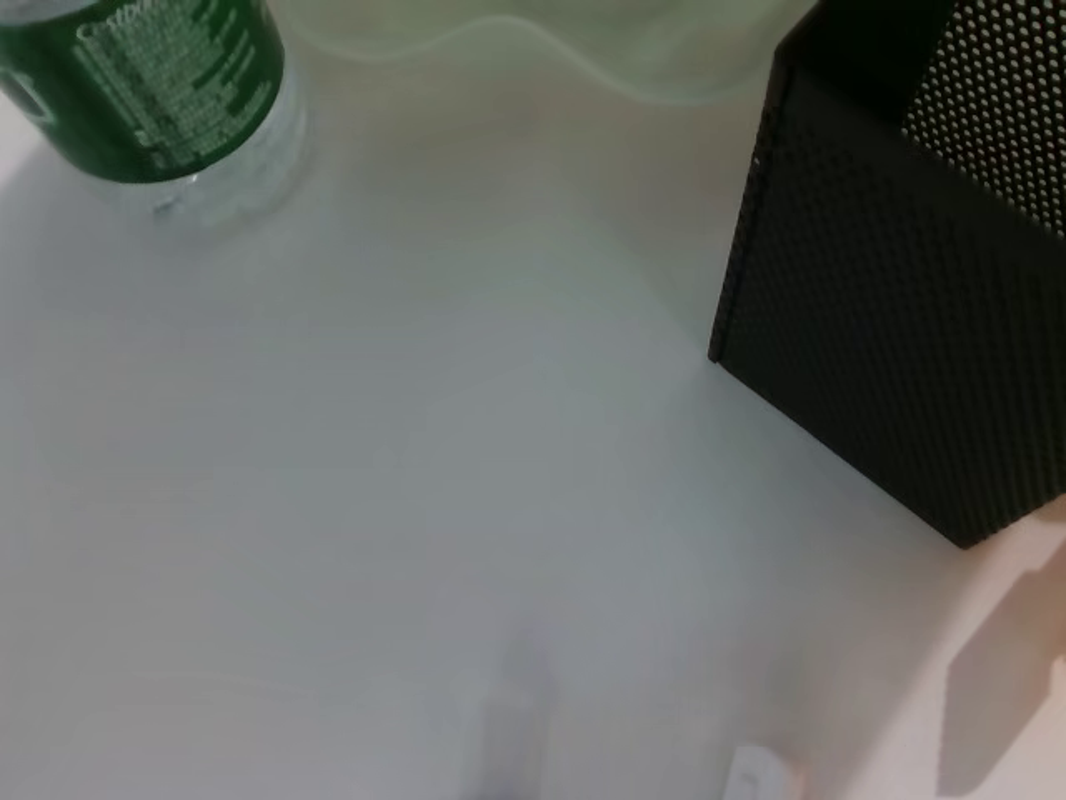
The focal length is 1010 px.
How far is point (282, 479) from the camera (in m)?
0.23
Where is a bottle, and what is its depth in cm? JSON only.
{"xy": [172, 99], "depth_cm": 20.6}
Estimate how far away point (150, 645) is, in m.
0.22
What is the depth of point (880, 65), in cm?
17.6
